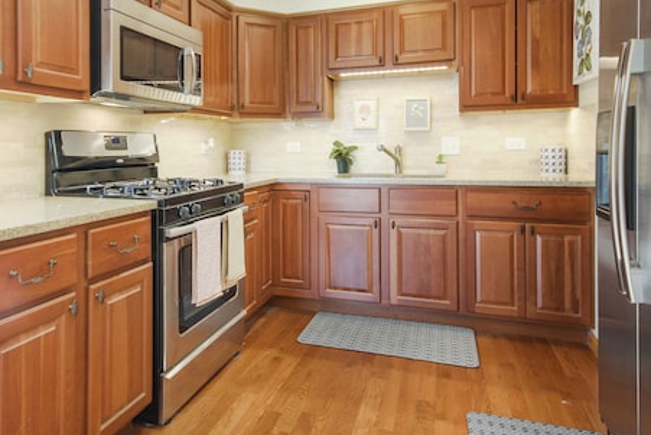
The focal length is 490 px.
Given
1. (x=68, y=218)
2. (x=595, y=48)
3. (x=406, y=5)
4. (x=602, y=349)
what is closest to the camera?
(x=68, y=218)

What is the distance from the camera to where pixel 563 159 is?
3.35m

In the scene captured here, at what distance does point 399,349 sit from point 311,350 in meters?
0.50

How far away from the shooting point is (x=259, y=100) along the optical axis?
3.51 metres

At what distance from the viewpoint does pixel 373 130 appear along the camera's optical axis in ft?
12.5

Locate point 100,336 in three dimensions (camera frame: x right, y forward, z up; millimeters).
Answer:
(-769, 1645, -402)

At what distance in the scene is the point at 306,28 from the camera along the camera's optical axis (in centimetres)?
358

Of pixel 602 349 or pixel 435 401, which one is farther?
pixel 435 401

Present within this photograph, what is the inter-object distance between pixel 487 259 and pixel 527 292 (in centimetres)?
29

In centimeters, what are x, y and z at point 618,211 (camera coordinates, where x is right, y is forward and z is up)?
(80, 146, 2)

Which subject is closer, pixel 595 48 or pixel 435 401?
pixel 435 401

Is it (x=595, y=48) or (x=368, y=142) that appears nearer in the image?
(x=595, y=48)

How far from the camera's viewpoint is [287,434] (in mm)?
2007

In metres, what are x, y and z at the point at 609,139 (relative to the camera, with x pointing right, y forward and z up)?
(0.91, 1.67, 0.26)

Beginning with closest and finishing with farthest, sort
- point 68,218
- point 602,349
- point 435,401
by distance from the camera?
point 68,218, point 602,349, point 435,401

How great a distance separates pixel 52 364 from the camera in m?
1.44

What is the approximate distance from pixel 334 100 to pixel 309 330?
1776 millimetres

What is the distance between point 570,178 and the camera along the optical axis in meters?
3.24

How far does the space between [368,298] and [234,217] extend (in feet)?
4.10

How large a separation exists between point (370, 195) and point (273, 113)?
0.98 metres

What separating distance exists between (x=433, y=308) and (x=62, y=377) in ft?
7.60

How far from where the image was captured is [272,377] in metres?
2.48

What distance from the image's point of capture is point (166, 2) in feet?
8.32
